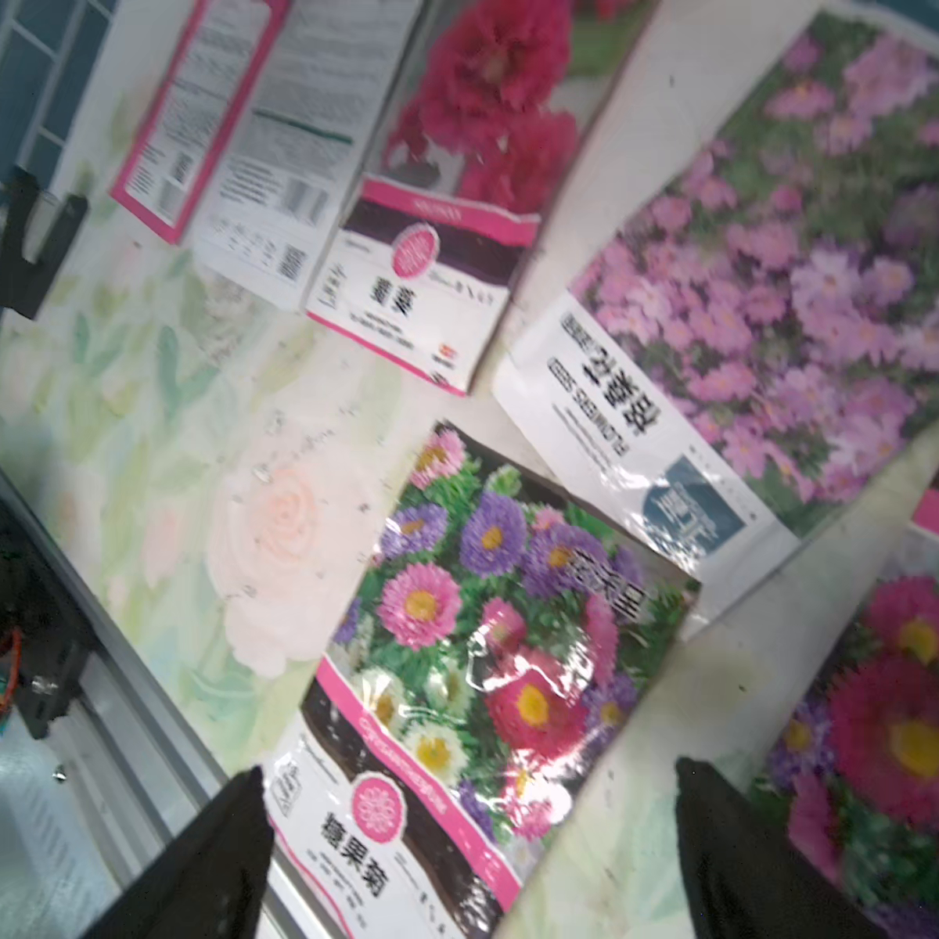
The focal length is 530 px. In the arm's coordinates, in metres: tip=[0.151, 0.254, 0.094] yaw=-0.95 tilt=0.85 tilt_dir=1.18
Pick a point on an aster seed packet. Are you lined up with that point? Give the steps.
Aster seed packet: at (479, 651)
Where the gripper would land if lowered vertically: (599, 717)
Error right in the picture ≈ -0.042 m
Error up in the picture ≈ 0.017 m
Picture right, in the arm's axes = (cos(yaw), sin(yaw)) = (cos(-0.95), sin(-0.95)) = (0.582, -0.813)
Picture up, in the arm's axes = (-sin(yaw), cos(yaw)) = (0.813, 0.582)
Move = error right × picture right + error up × picture up = -0.042 × (0.582, -0.813) + 0.017 × (0.813, 0.582) = (-0.011, 0.044) m
New position = tip + move = (0.151, 0.254) + (-0.011, 0.044) = (0.140, 0.298) m
Length of the move = √((-0.011)² + 0.044²) = 0.045 m
Lined up (within 0.02 m)? 0.045 ≥ 0.02, so no
